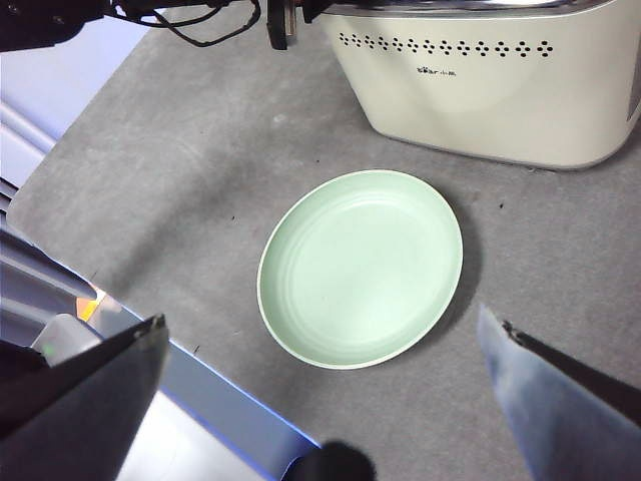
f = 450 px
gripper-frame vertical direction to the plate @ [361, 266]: Down
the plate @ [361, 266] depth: 0.43 m
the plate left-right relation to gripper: Right
